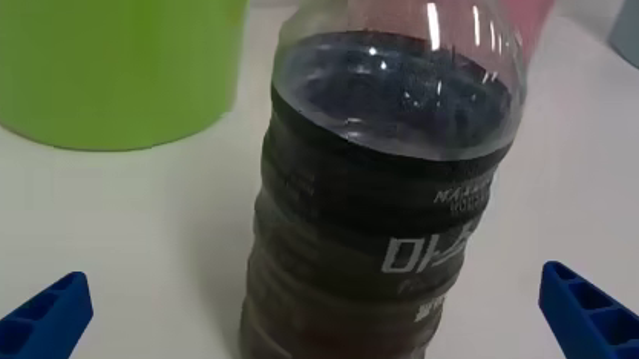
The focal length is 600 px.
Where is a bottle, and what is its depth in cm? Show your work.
Pixel: (383, 151)
Edges: (272, 117), (507, 149)
Size in pixels = √((507 − 272)² + (149 − 117)²) = 237 px
True size ≈ 6.1 cm
Distance from the camera = focal length × true size / size in pixels = 600 × 6.1 / 237 = 15.4 cm
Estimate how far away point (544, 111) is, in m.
0.424
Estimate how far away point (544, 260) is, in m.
0.292
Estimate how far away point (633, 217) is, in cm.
33.1
